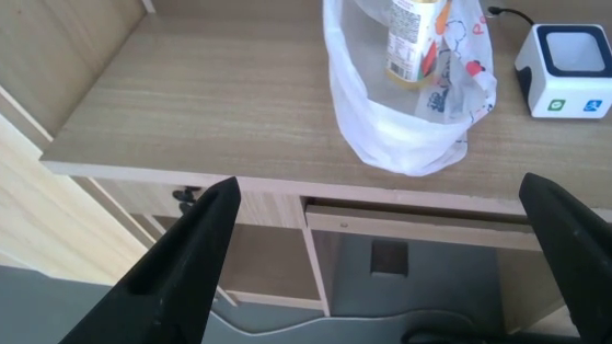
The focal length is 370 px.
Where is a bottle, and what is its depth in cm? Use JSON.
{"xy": [418, 15], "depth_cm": 41.4}
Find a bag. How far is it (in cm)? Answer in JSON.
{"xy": [404, 126], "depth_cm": 34.6}
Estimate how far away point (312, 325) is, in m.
1.05
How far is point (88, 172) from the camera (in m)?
0.45
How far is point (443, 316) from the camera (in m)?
1.06
